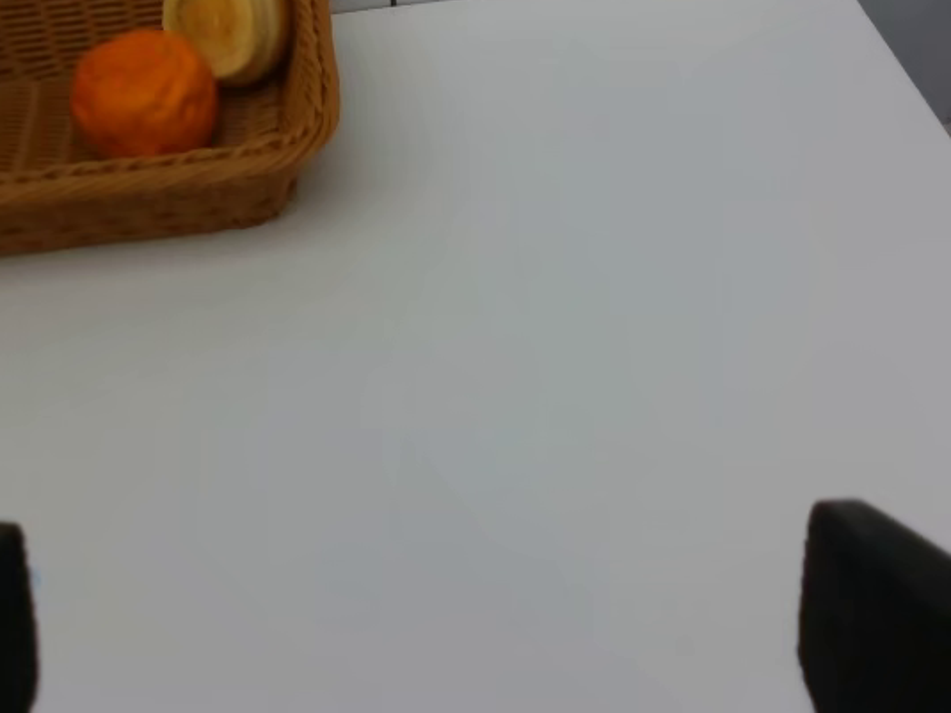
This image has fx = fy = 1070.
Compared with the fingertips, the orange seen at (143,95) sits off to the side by 12 cm left.
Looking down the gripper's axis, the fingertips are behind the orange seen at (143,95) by 43 cm.
